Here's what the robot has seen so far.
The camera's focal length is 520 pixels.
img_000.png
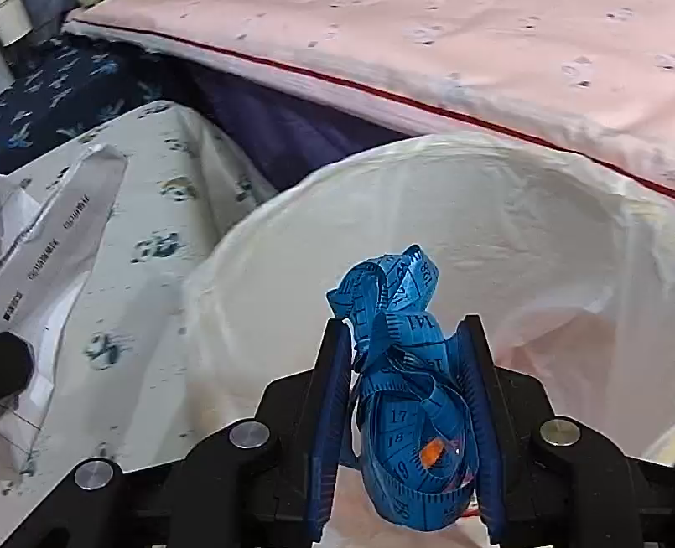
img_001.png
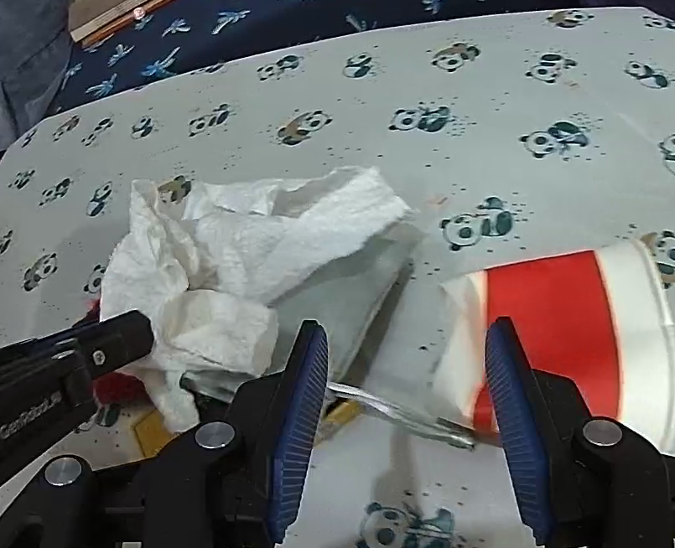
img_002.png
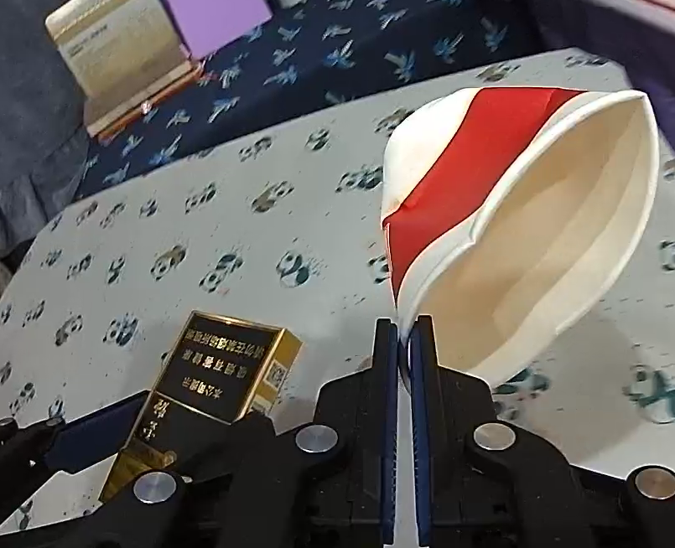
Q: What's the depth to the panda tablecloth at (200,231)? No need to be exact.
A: 17 inches.
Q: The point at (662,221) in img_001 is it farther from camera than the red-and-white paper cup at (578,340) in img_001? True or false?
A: True.
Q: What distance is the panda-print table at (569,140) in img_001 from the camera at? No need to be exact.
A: 10 inches.
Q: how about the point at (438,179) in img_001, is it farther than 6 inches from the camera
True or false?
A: True.
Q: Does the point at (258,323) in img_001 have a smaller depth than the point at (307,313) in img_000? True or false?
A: True.
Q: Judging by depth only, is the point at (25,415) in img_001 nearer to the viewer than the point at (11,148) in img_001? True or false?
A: True.
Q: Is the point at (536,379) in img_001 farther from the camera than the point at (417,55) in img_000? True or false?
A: False.
